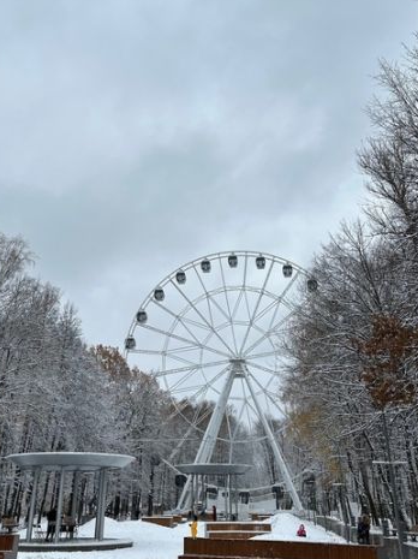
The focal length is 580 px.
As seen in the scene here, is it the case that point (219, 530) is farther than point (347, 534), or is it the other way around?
point (219, 530)

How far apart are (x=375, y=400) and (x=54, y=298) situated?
2418 centimetres

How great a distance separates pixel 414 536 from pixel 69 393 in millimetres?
20343

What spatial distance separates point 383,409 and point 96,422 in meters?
23.5

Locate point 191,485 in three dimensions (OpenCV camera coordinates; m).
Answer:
(-1.28, 14.92, 42.88)

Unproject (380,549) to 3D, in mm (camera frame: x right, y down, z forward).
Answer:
(4028, 6350, 14016)

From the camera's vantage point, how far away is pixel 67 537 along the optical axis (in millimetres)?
25194

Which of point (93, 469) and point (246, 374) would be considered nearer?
point (93, 469)

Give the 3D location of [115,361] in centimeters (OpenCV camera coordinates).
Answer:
(-807, 705, 5033)

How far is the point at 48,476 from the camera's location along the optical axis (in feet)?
122

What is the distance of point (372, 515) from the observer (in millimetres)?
39680

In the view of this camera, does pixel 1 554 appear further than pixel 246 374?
No

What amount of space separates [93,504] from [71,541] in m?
28.5

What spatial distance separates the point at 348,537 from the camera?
2423 cm

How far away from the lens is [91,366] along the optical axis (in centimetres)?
3871

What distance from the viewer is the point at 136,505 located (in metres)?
52.7

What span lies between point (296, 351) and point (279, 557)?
56.0 feet

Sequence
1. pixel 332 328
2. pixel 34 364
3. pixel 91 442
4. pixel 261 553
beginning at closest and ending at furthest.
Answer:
pixel 261 553
pixel 332 328
pixel 34 364
pixel 91 442

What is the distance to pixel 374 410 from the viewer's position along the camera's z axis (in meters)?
21.7

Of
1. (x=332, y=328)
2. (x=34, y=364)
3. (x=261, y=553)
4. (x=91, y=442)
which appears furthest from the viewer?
(x=91, y=442)

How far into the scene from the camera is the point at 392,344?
570 inches

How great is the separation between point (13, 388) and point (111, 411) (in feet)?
46.4

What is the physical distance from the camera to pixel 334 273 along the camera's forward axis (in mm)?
23641
